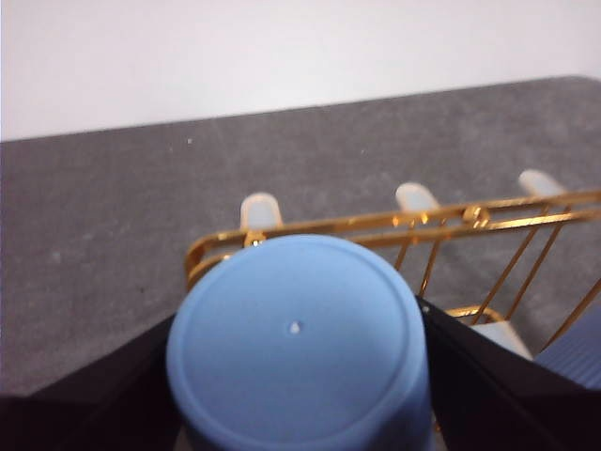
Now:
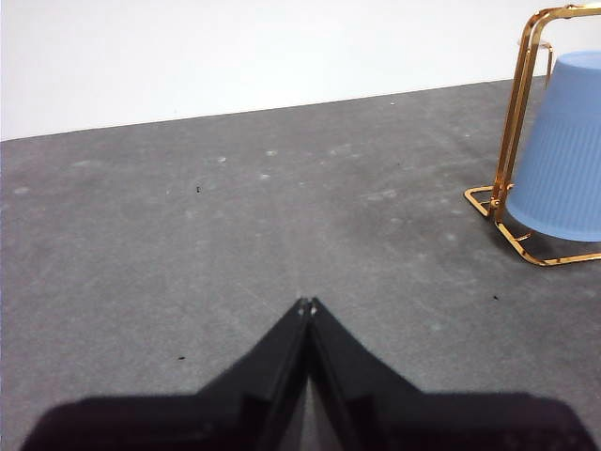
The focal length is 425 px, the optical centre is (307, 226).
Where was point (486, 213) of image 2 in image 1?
hidden
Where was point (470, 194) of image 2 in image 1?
hidden
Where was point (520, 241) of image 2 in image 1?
out of view
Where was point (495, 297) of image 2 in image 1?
out of view
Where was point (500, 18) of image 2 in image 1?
[328, 32]
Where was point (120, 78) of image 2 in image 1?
out of view
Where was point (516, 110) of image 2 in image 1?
hidden
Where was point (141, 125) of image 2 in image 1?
out of view
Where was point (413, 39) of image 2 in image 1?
[217, 54]
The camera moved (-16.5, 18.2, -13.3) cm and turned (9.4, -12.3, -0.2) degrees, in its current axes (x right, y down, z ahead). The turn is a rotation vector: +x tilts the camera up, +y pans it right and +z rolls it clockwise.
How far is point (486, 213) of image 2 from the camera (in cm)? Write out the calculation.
Same point in image 1: hidden, so can't triangulate
Estimated depth ~ 39.2 cm
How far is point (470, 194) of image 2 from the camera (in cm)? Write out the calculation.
Same point in image 1: hidden, so can't triangulate
Estimated depth ~ 43.2 cm
